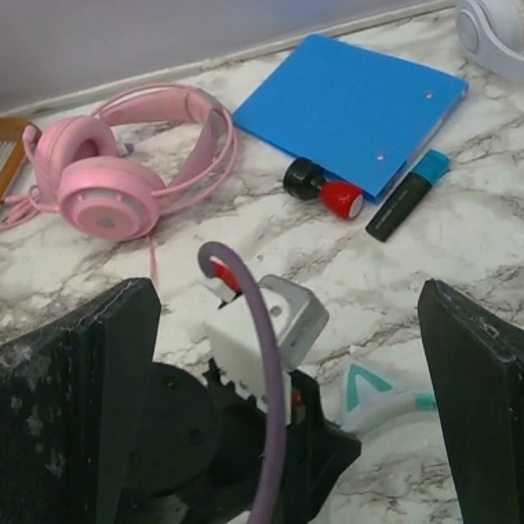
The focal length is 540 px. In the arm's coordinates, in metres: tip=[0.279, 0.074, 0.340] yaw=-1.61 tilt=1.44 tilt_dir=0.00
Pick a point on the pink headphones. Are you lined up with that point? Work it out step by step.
Pink headphones: pixel (109, 196)
Where the gripper would land if lowered straight down: (412, 468)
Offset right in the image ≈ -0.253 m
Offset up in the image ≈ 0.244 m
Image right, in the arm's axes = (cos(yaw), sin(yaw)) = (cos(-1.61), sin(-1.61)) = (-0.039, -0.999)
Image up, in the arm's axes = (-sin(yaw), cos(yaw)) = (0.999, -0.039)
Move = offset right · image right + offset up · image up = -0.253 · (-0.039, -0.999) + 0.244 · (0.999, -0.039) = (0.254, 0.243) m
New position = tip + move = (0.279, 0.074) + (0.254, 0.243) = (0.533, 0.317) m
Distance to move = √(0.254² + 0.243²) = 0.352 m
Lined up (within 0.02 m)? 0.352 ≥ 0.02, so no
